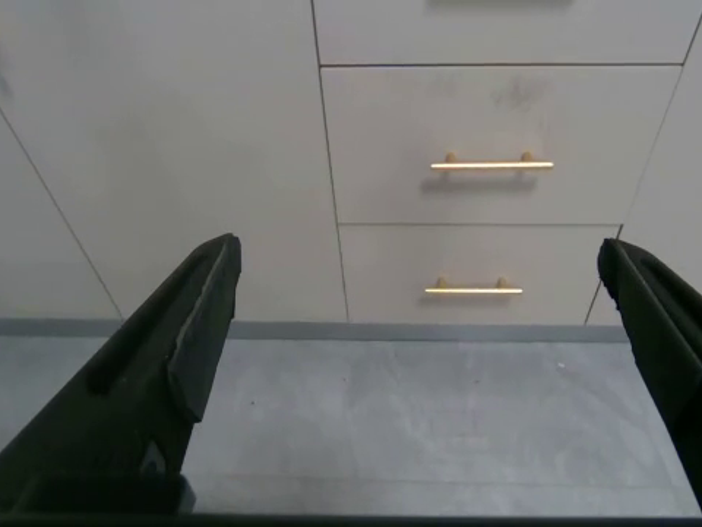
Looking through the camera, pixel (122, 169) is about 27.5 in away.
The z-distance from the camera to pixel (581, 172) is 24.9 in.
From where the picture was taken, pixel (280, 101) is about 23.7 in away.
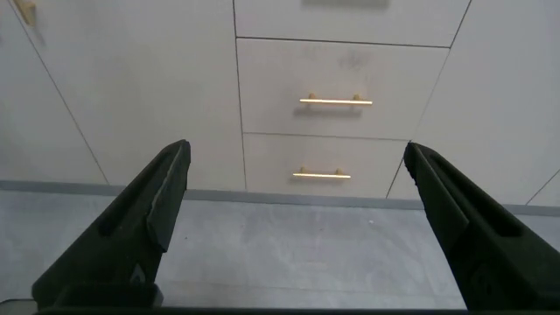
Looking through the camera, pixel (347, 80) is about 24.3 in away.
The z-distance from the camera to pixel (174, 51) is 23.0 in.
From where the picture was taken, pixel (430, 118) is about 26.8 in away.
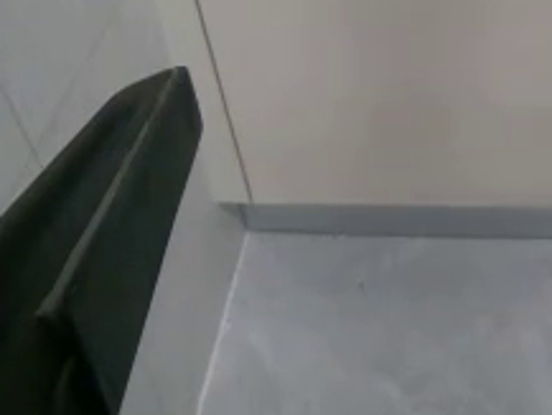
Looking through the camera, pixel (482, 182) is about 31.4 in away.
The z-distance from the camera to pixel (451, 202) is 32.4 in.
From where the picture was taken, pixel (426, 395) is about 32.4 in away.
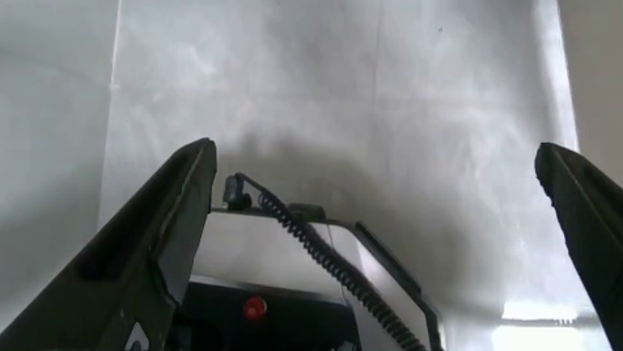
Looking through the camera, pixel (263, 249) is about 21.9 in away.
The z-distance from the camera to pixel (107, 122) is 37.5 in.
From where the picture was taken, pixel (374, 202) is about 30.5 in away.
